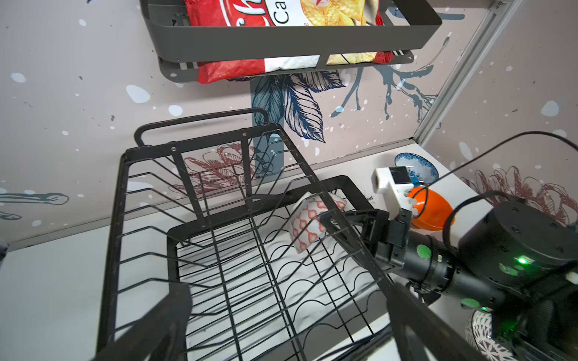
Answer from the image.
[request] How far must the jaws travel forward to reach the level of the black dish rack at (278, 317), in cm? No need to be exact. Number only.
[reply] 14
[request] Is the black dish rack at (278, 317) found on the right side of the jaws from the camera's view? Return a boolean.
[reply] False
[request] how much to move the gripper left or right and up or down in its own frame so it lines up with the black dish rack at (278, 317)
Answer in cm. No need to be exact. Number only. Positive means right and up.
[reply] [-2, -26]
